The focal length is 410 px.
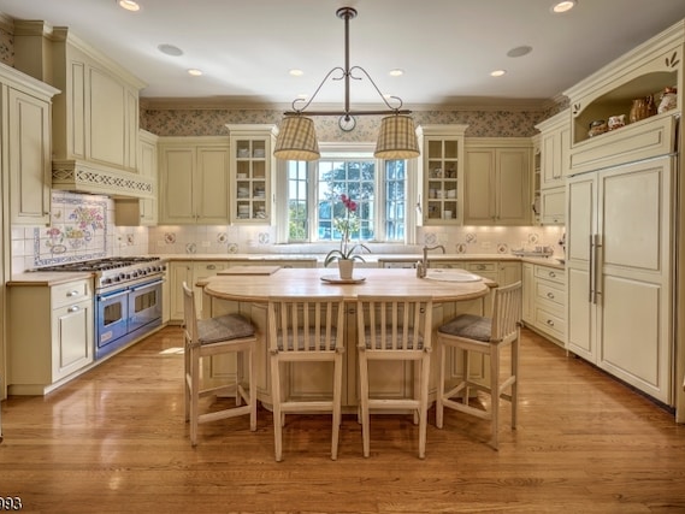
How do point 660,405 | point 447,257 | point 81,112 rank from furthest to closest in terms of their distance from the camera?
point 447,257 > point 81,112 > point 660,405

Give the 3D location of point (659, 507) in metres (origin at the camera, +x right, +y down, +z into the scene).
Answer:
(1.43, 1.13, 1.84)

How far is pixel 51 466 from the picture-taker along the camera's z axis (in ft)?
6.98

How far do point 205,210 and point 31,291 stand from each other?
256 cm

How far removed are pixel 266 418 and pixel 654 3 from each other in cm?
408

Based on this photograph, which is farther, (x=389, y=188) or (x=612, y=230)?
(x=389, y=188)

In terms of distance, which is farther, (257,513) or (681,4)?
(681,4)

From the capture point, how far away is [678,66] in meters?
2.57

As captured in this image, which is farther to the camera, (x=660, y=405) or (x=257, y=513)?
(x=660, y=405)

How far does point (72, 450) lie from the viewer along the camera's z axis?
7.46 feet

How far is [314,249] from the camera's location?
5597 millimetres

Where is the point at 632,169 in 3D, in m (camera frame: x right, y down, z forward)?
(2.09, -0.63, 2.93)

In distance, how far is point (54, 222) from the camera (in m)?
3.78

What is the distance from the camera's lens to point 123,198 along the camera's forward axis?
473cm

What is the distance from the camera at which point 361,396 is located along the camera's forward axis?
2.23 meters

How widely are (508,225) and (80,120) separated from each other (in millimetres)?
4926

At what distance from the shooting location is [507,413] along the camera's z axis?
273 centimetres

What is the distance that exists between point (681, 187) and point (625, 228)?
501 millimetres

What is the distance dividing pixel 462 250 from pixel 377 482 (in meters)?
4.09

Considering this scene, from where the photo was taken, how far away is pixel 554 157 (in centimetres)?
464

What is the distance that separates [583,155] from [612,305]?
1.30m

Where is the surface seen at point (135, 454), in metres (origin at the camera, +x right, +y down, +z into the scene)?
(-1.14, 1.09, 2.24)

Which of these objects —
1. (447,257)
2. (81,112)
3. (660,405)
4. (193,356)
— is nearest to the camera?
(193,356)
